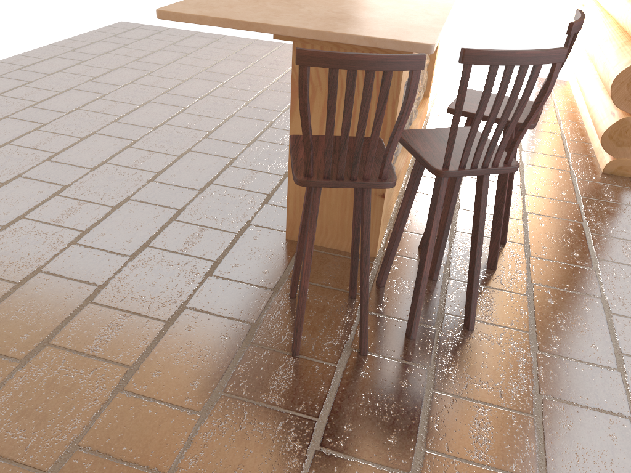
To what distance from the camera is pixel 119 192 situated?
11.6 feet

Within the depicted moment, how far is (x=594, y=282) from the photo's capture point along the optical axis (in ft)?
9.85

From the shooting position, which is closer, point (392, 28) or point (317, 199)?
point (317, 199)

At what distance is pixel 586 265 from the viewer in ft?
10.3

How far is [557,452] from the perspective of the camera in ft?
6.75

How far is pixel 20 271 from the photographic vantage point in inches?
110

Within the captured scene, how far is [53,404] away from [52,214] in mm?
1498

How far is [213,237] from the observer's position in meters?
3.15

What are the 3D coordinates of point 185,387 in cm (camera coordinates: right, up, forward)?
(-53, -61, 222)

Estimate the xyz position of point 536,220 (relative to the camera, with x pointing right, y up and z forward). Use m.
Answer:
(1.43, 0.11, 3.55)

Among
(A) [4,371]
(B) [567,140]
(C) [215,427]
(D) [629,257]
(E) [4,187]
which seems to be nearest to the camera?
(C) [215,427]

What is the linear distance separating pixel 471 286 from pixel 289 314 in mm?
861

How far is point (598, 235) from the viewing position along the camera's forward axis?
11.3ft

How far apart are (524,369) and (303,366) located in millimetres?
975

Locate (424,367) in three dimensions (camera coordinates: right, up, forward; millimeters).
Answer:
(478, -572, 2388)

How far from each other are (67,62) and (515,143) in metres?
5.26

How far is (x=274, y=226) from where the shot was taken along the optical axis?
330 centimetres

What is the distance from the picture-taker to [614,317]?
276 centimetres

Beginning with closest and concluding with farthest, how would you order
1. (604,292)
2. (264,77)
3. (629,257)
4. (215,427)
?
(215,427)
(604,292)
(629,257)
(264,77)

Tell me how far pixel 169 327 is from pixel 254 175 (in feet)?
5.30

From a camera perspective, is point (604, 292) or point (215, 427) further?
point (604, 292)

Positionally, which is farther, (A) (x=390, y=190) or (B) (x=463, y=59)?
(A) (x=390, y=190)

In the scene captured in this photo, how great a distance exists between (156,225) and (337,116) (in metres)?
1.28
